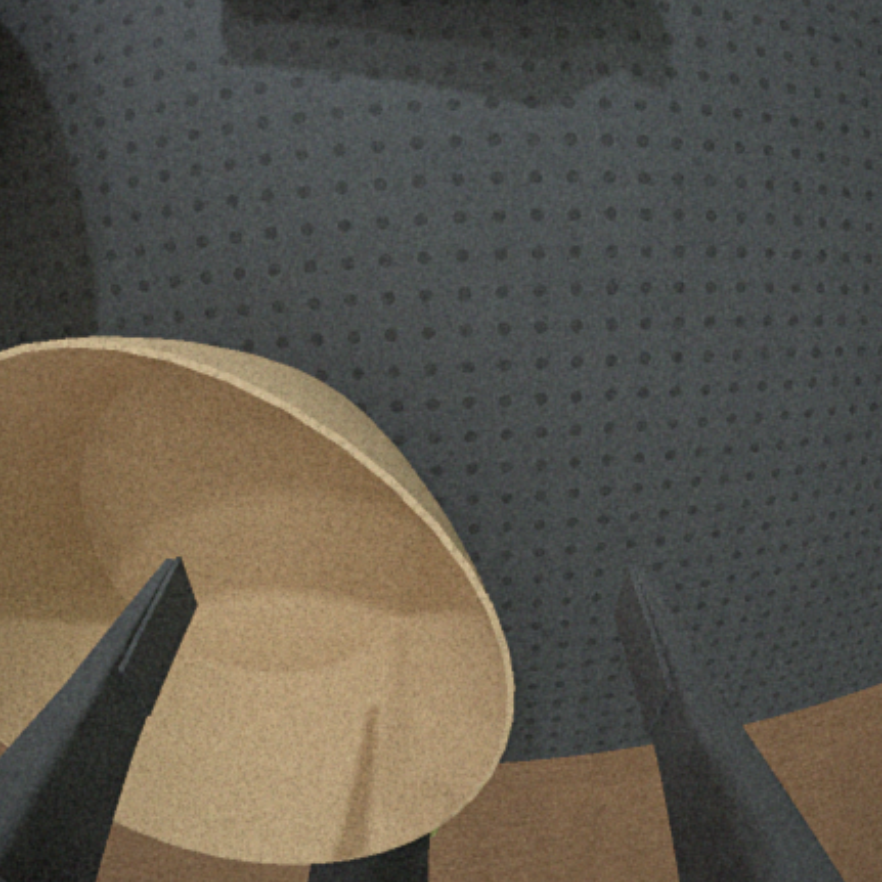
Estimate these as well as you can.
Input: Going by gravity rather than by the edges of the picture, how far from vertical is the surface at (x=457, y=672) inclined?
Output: Around 15°.
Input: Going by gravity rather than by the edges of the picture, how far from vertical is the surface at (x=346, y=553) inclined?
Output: Around 90°.
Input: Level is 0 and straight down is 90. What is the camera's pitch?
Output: Around 68°.
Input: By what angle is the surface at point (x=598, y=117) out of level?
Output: Around 0°.
